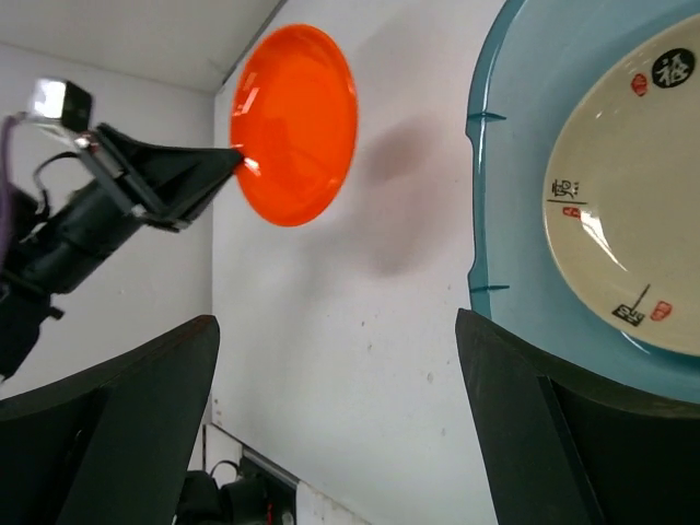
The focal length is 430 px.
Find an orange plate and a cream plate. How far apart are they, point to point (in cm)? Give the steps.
Orange plate: pixel (295, 101), depth ≈ 31.9 cm
Cream plate: pixel (620, 199), depth ≈ 21.8 cm
Offset across the image ≈ 19.9 cm
Depth offset = 31.9 − 21.8 = 10.1 cm
Straight-line distance = √(offset across the image² + depth offset²) = √(19.9² + 10.1²) = 22.3 cm
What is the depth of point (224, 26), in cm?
76.8
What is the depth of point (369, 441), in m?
0.44
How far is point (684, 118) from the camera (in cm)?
19.8
